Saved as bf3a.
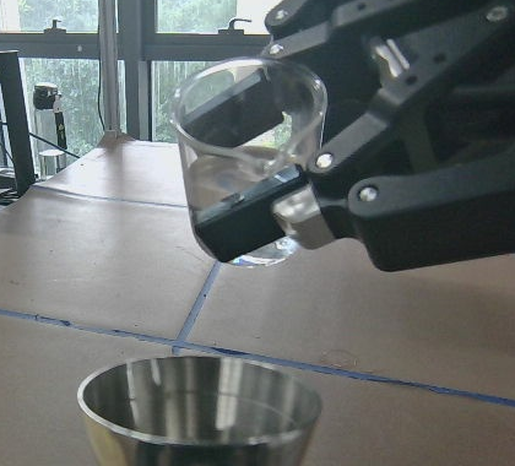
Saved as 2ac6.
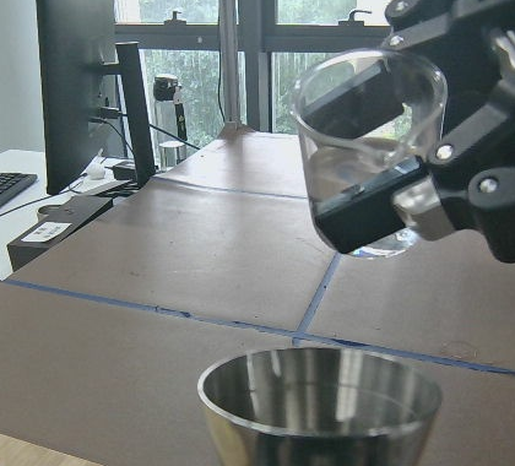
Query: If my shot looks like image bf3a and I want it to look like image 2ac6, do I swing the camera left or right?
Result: Left
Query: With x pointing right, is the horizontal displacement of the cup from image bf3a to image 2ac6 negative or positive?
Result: Positive
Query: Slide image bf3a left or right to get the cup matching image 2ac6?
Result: Right
